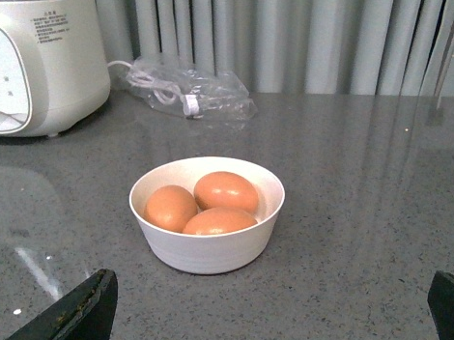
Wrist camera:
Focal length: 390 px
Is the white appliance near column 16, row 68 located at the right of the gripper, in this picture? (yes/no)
no
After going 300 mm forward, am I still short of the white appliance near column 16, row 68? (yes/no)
yes
